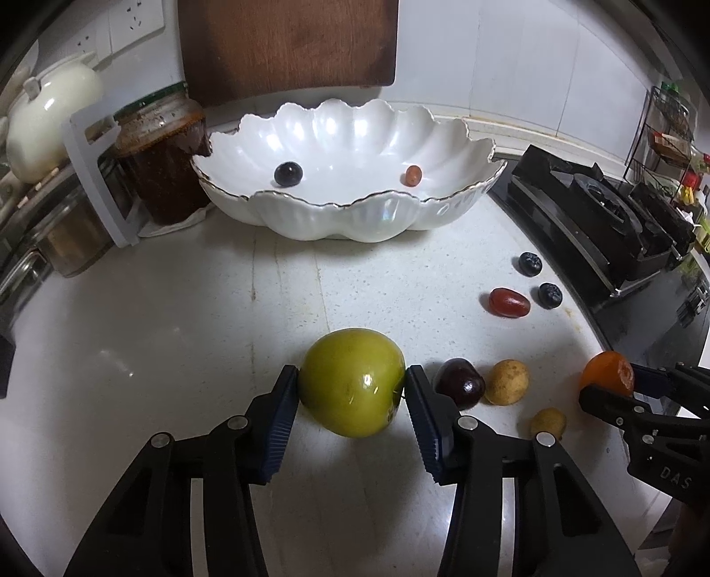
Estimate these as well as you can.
Okay, the small reddish fruit at (414, 175) versus the white scalloped bowl at (311, 218): which one's closer to the camera?
A: the small reddish fruit
B: the white scalloped bowl
=> B
What's the camera depth reading for the dark grape at (287, 173)?
A: 24.0 cm
B: 7.1 cm
C: 44.0 cm
D: 13.1 cm
=> A
Give me the depth of the green apple-like fruit at (351, 382).
A: 9.6 cm
B: 5.0 cm
C: 2.6 cm
D: 18.4 cm
=> A
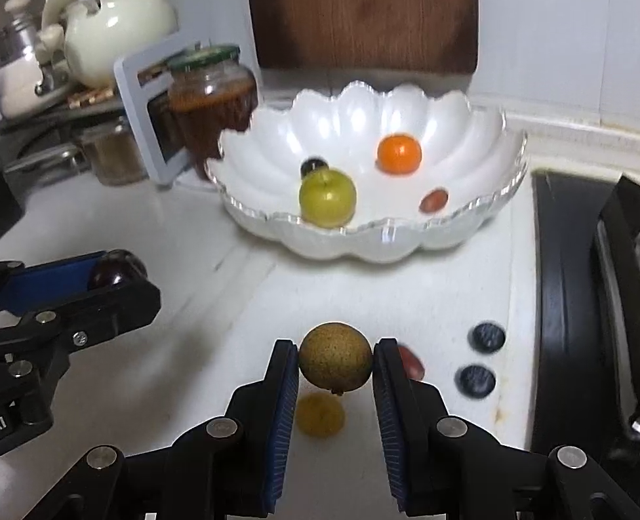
Okay, the green apple at (326, 198) versus the white scalloped bowl at (461, 126): which one's closer to the camera?
A: the green apple
B: the white scalloped bowl
=> A
What's the camera depth reading for the small red fruit at (433, 201)?
A: 17.2 cm
B: 33.2 cm
C: 64.1 cm
D: 123.6 cm
=> B
Give me the depth of the sauce jar at (212, 100).
A: 23.1 cm
B: 38.0 cm
=> B
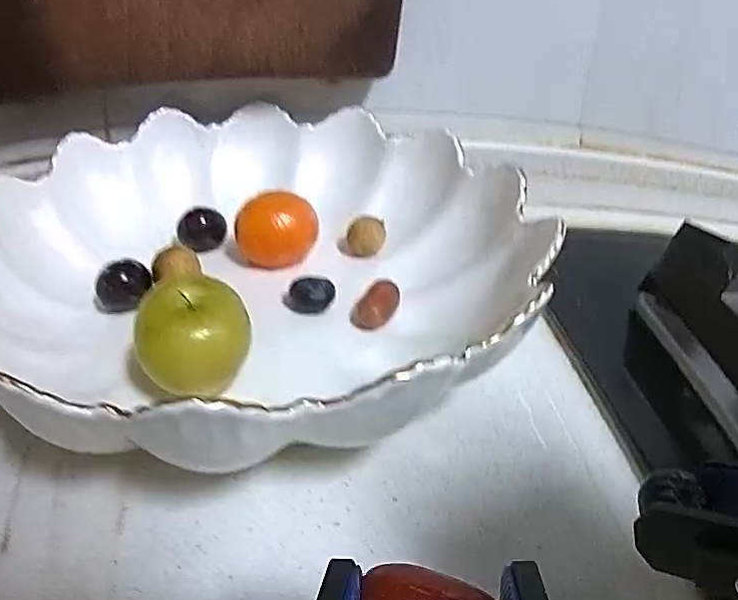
Okay, pixel (722, 187) versus the white scalloped bowl at (439, 362): which one's closer to the camera?
A: the white scalloped bowl at (439, 362)
B: pixel (722, 187)
=> A
What's the camera depth reading for the reddish jujube at (376, 304)?
A: 28.6 cm
B: 53.0 cm
=> A
Give me the depth of pixel (2, 59).
A: 62.4 cm
B: 31.2 cm
=> B
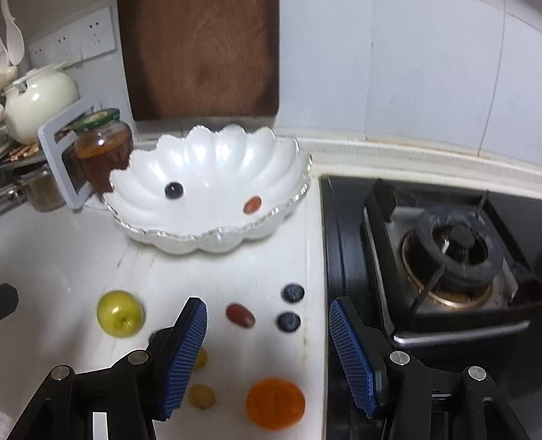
Okay, the orange at (275, 403) versus the red grape at (240, 314): which one's closer to the camera?
A: the orange
B: the red grape
=> A
What's the camera depth reading for pixel (230, 263)?
A: 114.7 cm
B: 60.4 cm
C: 31.8 cm
=> C
Give me the depth of pixel (294, 108).
A: 44.9 cm
B: 28.4 cm
=> A
